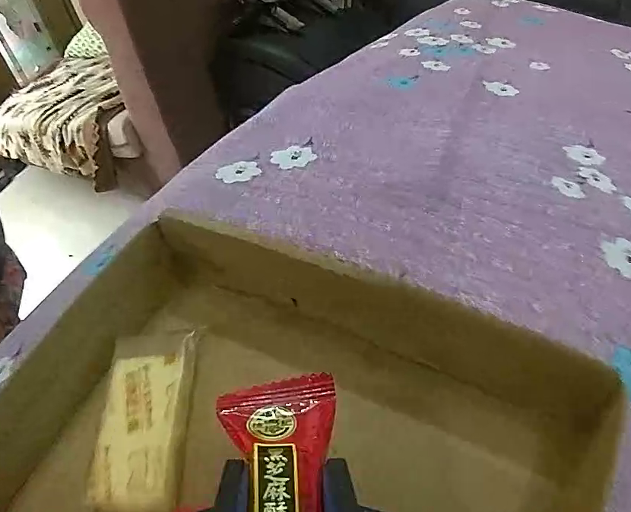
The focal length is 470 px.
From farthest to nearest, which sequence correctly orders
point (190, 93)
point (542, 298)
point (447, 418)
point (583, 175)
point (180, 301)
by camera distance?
point (190, 93) → point (583, 175) → point (180, 301) → point (542, 298) → point (447, 418)

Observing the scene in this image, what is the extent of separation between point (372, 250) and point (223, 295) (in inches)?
2.85

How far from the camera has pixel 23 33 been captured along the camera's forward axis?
2.339 m

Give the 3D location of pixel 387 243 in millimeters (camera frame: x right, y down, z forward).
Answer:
(34, -6, 222)

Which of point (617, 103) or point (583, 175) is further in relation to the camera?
point (617, 103)

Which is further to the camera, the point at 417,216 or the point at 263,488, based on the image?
the point at 417,216

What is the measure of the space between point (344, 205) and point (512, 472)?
0.505ft

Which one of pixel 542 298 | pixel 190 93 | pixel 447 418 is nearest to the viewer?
pixel 447 418

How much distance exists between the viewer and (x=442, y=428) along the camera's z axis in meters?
0.154

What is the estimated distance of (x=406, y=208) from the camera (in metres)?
0.237

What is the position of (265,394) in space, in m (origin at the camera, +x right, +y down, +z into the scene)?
(-0.014, 0.040, 0.130)

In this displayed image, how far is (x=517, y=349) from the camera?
13.8 cm

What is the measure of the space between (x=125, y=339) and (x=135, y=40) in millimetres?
1076

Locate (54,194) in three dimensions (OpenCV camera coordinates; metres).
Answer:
(-1.210, -0.344, 1.955)

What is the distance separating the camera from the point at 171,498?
0.473 ft

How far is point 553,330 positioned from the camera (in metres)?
0.177

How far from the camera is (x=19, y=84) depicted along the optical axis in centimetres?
240.4

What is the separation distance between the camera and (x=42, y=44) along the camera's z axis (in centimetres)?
248.2

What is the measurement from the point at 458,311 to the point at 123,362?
13.8 centimetres

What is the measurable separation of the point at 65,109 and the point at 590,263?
1885 mm

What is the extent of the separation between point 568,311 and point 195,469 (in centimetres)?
16.8

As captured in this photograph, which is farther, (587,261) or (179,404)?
(587,261)

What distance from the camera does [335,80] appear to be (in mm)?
352
